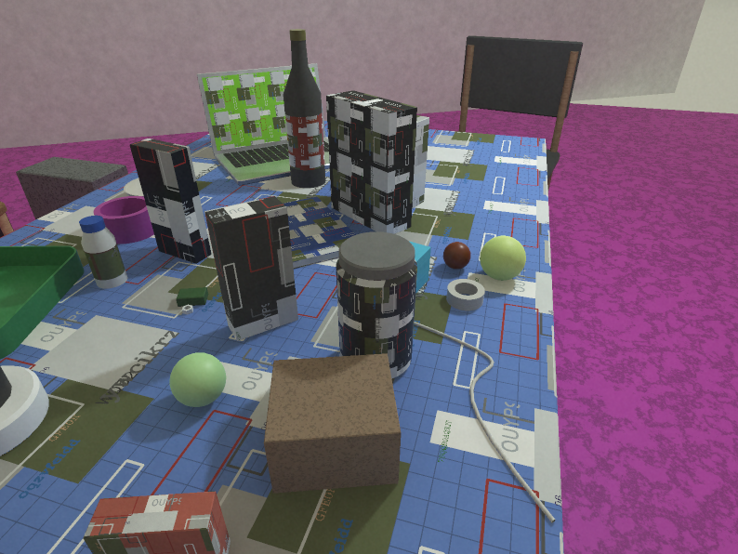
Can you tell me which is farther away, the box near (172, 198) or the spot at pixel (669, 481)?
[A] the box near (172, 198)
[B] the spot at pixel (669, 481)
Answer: [B]
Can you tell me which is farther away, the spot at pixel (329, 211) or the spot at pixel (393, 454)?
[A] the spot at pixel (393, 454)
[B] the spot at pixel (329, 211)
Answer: [B]
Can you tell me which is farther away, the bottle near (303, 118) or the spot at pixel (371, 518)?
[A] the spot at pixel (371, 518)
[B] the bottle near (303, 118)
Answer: [B]
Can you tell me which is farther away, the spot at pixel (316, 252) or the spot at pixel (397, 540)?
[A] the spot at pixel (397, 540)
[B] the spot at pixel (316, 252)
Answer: [B]
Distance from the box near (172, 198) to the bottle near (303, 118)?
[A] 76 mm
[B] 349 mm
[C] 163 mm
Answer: [B]
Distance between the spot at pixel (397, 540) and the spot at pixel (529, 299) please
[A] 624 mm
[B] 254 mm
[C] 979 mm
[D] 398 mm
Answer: [D]
